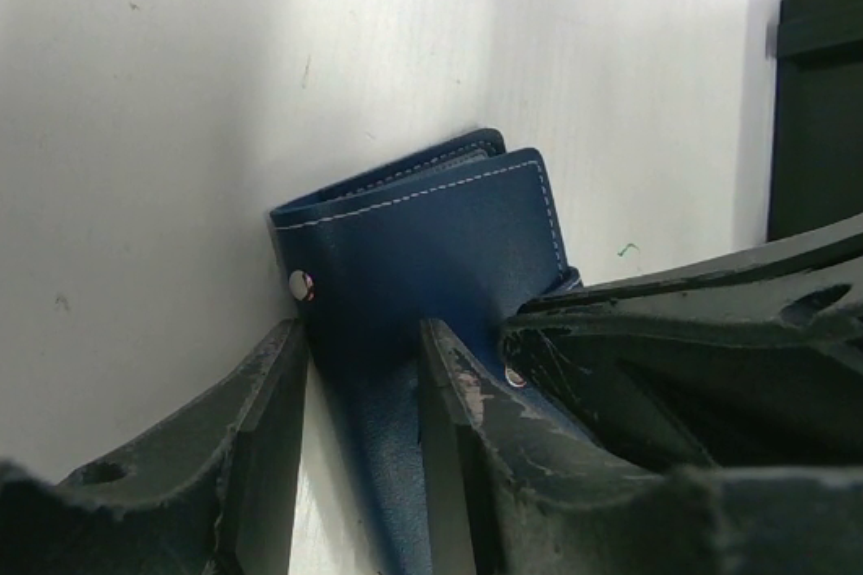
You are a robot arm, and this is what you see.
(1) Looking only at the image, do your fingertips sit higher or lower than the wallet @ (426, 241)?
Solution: The fingertips are lower in the image.
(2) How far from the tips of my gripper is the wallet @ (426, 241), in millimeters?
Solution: The gap is 25 mm.
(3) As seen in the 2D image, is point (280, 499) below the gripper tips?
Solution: Yes.
